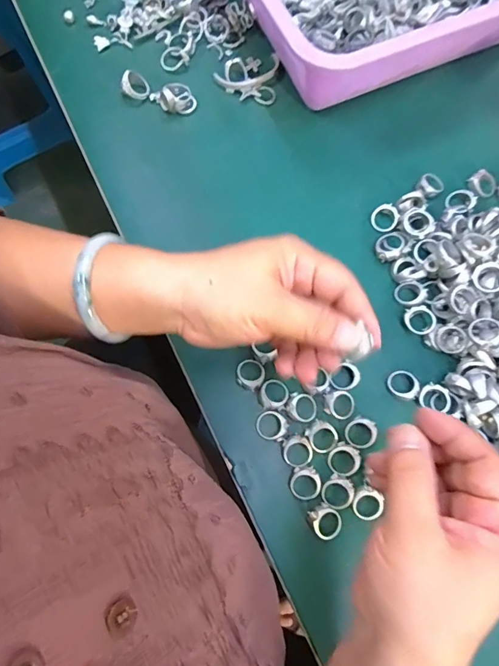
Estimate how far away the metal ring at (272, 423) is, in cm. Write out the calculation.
Edges: (255, 425), (288, 425)
Physical span ≈ 2.5 cm
Span in the image = 288 − 255 = 33 px
Focal length ≈ 410 px
Distance from the camera = focal length × physical span ÷ span in the image = 410 × 2.5 ÷ 33 = 31.1 cm
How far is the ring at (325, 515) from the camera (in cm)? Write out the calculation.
Edges: (315, 507), (334, 538)
Physical span ≈ 2.6 cm
Span in the image = √((334 − 315)² + (538 − 507)²) = 36 px
Distance from the camera = focal length × physical span ÷ span in the image = 410 × 2.6 ÷ 36 = 29.6 cm
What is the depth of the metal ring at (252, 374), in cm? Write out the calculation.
Edges: (250, 358), (250, 390)
Physical span ≈ 2.4 cm
Span in the image = 390 − 358 = 32 px
Distance from the camera = focal length × physical span ÷ span in the image = 410 × 2.4 ÷ 32 = 30.8 cm
